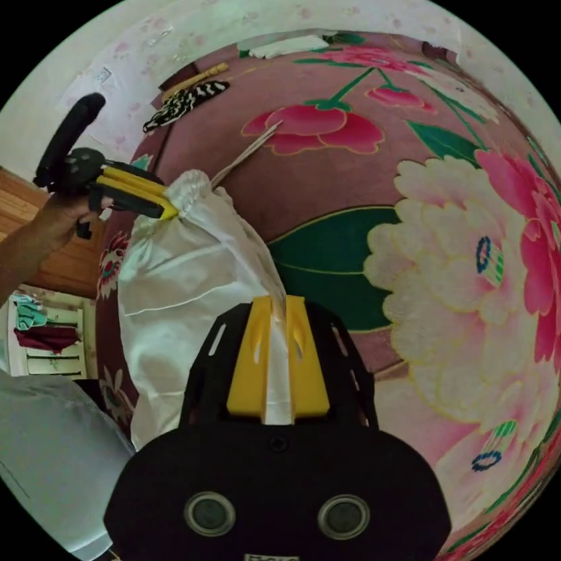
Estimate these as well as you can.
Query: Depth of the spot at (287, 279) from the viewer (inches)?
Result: 9.4 in
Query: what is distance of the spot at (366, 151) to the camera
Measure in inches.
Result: 10.8 in
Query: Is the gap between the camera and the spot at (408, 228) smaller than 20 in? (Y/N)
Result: Y
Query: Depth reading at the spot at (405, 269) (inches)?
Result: 8.5 in
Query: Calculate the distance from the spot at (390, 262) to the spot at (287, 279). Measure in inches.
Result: 5.4 in
